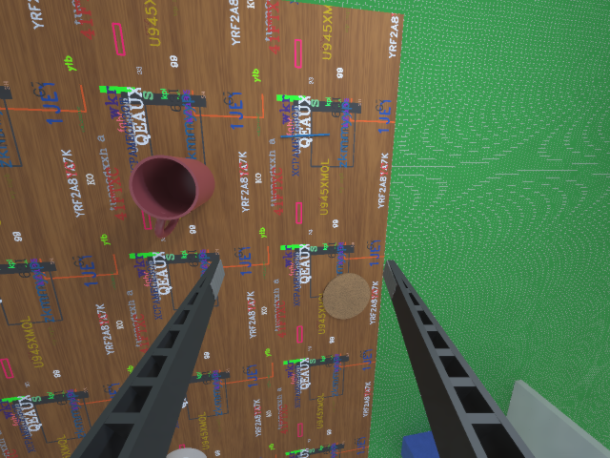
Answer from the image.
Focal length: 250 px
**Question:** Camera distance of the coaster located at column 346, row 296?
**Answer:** 46.6 cm

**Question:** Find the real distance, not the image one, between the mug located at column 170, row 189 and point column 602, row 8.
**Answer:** 208.0 cm

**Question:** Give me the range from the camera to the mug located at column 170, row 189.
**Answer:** 36.8 cm

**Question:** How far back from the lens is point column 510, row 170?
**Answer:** 131.0 cm

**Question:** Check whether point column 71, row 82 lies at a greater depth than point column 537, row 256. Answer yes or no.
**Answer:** No

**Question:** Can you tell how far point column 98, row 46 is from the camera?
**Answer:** 31.8 cm

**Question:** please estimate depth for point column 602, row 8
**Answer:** 118.9 cm

